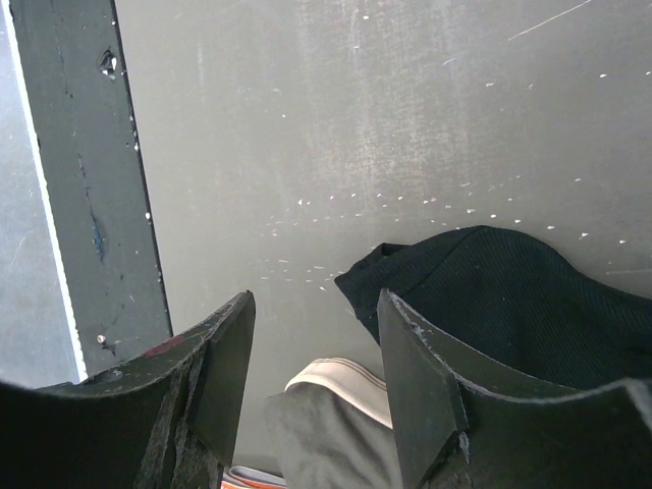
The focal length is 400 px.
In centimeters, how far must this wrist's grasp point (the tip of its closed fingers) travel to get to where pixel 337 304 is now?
10.7

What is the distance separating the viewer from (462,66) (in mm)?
203

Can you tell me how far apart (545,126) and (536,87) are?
20mm

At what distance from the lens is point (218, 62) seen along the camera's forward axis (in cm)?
26.6

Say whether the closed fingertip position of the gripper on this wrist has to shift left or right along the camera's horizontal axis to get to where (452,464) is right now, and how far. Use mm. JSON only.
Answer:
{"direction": "right", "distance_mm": 26}

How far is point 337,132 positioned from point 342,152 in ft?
0.039

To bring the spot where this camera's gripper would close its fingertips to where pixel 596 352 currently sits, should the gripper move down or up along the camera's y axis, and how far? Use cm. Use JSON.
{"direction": "down", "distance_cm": 2.6}

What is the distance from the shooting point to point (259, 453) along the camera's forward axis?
30.2 centimetres

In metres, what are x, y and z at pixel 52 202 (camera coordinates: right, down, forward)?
(-0.244, -0.041, 0.353)

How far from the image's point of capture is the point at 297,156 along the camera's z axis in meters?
0.251

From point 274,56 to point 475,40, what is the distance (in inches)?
4.68

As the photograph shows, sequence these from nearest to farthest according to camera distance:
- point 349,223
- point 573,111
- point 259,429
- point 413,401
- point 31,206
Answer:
1. point 413,401
2. point 573,111
3. point 349,223
4. point 259,429
5. point 31,206

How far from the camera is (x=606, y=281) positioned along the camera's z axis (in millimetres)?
190

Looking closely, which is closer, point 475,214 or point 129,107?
point 475,214

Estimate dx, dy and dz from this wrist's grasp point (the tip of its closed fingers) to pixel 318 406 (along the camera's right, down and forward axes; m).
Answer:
(0.000, 0.067, 0.070)

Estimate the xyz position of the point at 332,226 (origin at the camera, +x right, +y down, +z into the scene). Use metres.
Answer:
(0.004, -0.013, 0.248)

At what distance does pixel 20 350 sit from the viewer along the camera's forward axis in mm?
413

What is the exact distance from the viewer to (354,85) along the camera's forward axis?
0.229m

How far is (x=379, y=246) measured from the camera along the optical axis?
0.765 feet

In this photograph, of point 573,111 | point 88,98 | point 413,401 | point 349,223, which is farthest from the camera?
point 88,98

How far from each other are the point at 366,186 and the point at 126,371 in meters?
0.180

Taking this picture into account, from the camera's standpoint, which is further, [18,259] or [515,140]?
[18,259]

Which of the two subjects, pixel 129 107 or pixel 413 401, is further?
pixel 129 107

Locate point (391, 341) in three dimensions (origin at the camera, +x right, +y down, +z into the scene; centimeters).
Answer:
(2.1, 2.9, 12.5)

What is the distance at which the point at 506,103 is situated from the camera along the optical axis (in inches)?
7.76

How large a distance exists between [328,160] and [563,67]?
128 mm

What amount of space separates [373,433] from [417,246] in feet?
0.337
